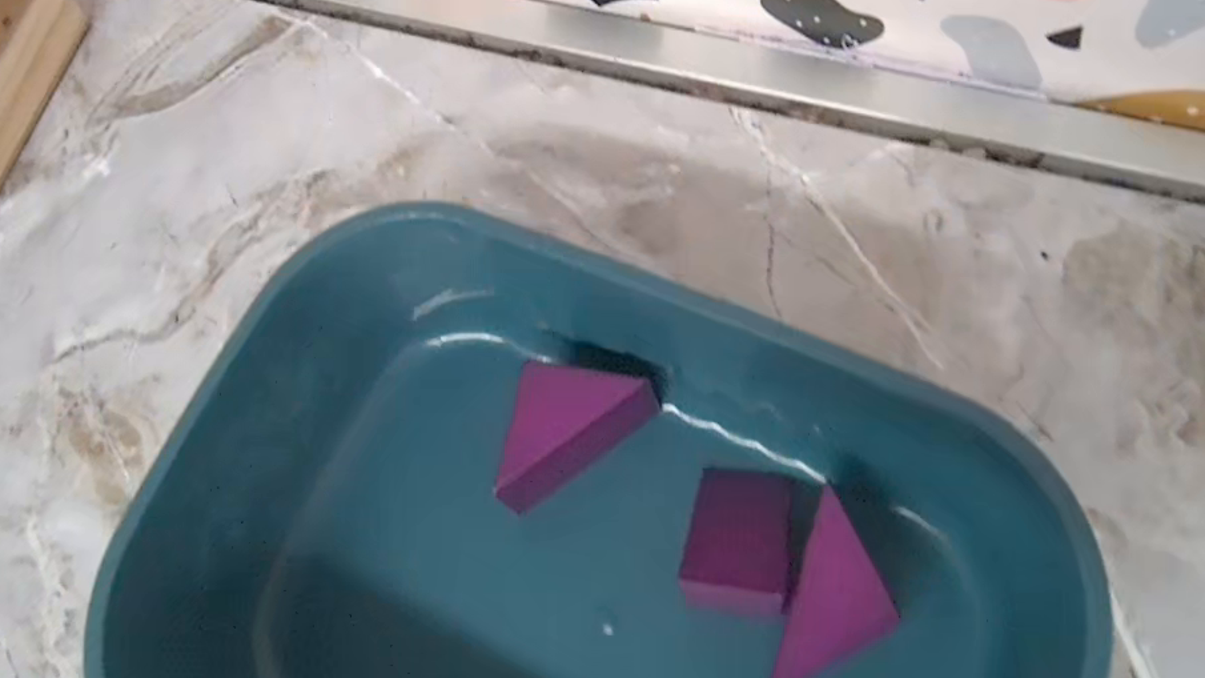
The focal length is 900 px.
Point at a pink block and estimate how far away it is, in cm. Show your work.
Location: (839, 606)
Edges: (796, 589), (897, 615)
Apparent span = √((897 − 796)² + (615 − 589)²) = 104 px
True span ≈ 2.8 cm
Distance from the camera = focal length × true span ÷ apparent span = 900 × 2.8 ÷ 104 = 24.2 cm
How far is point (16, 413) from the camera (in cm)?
34.1
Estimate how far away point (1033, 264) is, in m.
0.31
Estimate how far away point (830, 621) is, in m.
0.24
